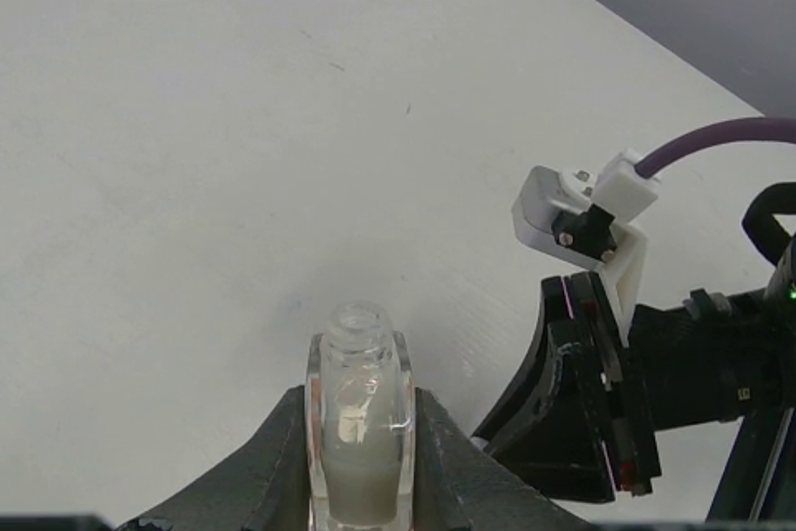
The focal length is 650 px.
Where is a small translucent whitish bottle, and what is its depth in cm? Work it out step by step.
Pixel: (358, 389)
Edges: (306, 420), (412, 420)
Size in the image = 412 - 306 = 106 px
Real size: about 2.0 cm
Depth = focal length * real size / size in the image = 650 * 2.0 / 106 = 12.3 cm
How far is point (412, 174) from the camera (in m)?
0.498
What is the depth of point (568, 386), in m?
0.290
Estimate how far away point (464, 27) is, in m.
0.590
